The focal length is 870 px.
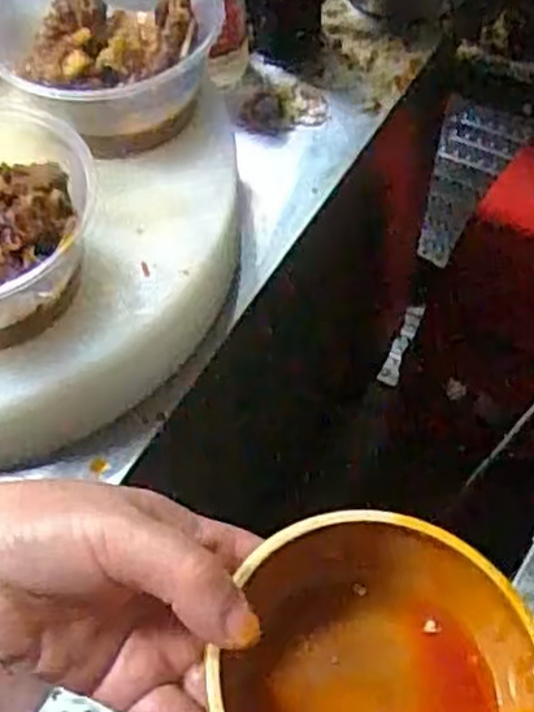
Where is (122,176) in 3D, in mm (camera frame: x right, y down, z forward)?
(-106, -130, 645)

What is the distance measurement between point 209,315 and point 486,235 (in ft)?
2.115

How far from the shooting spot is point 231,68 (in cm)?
79.1

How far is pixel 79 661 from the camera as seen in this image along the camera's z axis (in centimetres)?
29.4

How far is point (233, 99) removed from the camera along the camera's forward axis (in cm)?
80.8

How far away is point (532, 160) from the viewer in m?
1.079

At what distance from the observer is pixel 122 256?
595 mm

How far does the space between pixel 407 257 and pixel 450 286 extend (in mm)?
74

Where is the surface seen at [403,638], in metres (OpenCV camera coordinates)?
(0.051, 0.105, 0.315)

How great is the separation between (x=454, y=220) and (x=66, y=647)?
38.96 inches

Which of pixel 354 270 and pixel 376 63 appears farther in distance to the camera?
pixel 354 270

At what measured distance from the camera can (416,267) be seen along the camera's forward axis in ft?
4.165

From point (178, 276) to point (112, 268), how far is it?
44 mm

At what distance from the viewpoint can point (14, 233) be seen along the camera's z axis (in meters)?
0.542

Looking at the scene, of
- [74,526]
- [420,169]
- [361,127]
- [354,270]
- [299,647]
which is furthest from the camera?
[354,270]

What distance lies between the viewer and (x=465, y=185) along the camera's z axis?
1.145 metres

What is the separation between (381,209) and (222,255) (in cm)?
64.3

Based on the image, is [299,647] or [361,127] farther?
[361,127]

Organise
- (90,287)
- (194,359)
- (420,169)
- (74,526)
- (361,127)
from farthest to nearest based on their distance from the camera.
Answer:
(420,169), (361,127), (194,359), (90,287), (74,526)

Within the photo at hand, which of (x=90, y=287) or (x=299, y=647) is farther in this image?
(x=90, y=287)

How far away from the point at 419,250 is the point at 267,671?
100.1 cm

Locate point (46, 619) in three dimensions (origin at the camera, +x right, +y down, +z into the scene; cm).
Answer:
(-7.4, 8.9, 28.3)

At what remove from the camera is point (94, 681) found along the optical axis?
0.298m
